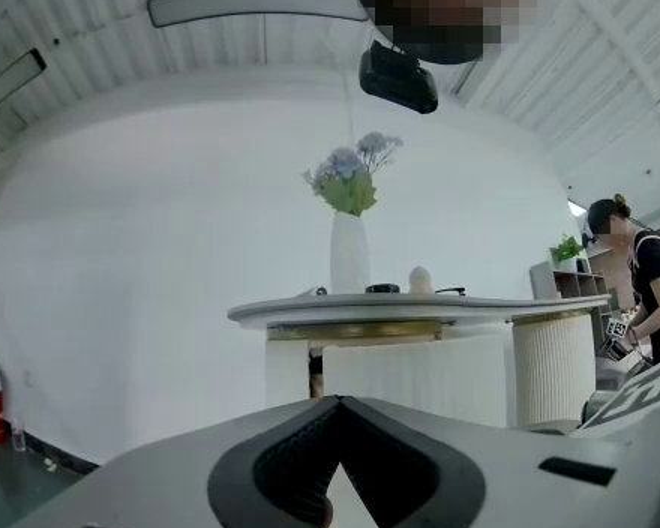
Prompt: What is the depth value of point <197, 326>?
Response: 30.6 inches

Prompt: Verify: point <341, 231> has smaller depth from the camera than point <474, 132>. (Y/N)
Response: Y

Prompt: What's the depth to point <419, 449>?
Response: 2.2 inches

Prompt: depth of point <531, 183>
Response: 53.3 inches

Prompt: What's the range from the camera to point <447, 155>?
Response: 49.5 inches

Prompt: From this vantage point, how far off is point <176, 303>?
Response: 31.2 inches

